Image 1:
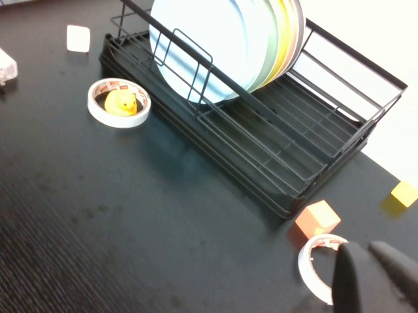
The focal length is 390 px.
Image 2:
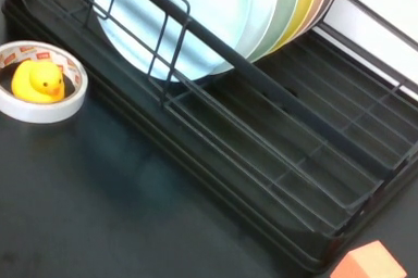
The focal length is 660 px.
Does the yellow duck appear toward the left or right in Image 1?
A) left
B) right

A)

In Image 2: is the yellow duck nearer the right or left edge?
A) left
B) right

A)

